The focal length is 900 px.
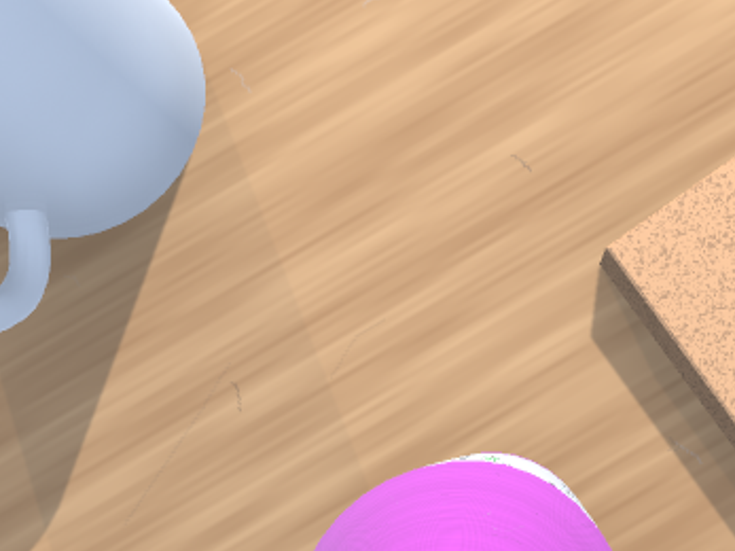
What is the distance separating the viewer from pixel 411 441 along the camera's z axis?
0.263 metres

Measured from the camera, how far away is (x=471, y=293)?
26.8 cm

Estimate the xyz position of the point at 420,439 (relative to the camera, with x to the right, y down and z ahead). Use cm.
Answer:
(1.6, 4.8, 26.3)

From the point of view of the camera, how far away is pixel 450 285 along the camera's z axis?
27.0 centimetres

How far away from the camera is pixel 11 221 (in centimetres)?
26.3

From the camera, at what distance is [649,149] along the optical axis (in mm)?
266

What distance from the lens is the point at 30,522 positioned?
0.280 meters

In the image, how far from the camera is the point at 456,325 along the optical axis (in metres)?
0.267

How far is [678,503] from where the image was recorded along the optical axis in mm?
246

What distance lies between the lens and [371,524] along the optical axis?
14.2 cm
